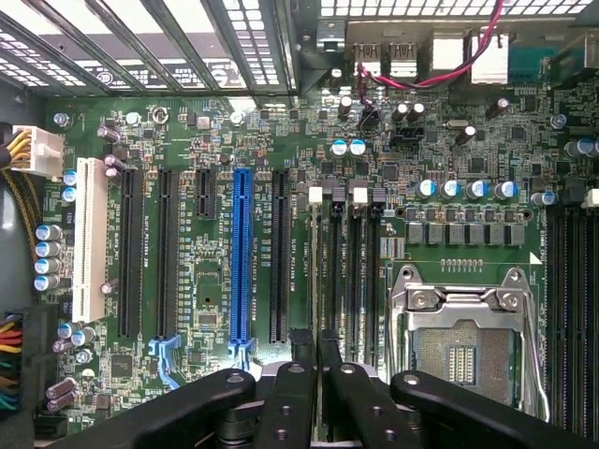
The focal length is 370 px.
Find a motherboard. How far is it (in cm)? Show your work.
Pixel: (387, 228)
Edge pixels: (62, 265), (547, 251)
Size in the image = √((547 − 62)² + (265 − 251)²) = 485 px
Real size ≈ 26.4 cm
Distance from the camera = focal length × real size / size in the image = 370 × 26.4 / 485 = 20.1 cm
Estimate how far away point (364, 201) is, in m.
0.179
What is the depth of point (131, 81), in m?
0.190
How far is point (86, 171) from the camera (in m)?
0.192
